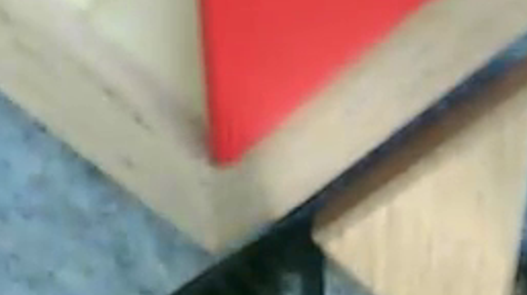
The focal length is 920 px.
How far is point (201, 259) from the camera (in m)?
0.12
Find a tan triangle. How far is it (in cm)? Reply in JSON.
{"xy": [427, 224], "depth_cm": 10.4}
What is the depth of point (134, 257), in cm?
12.1
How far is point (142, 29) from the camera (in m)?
0.10
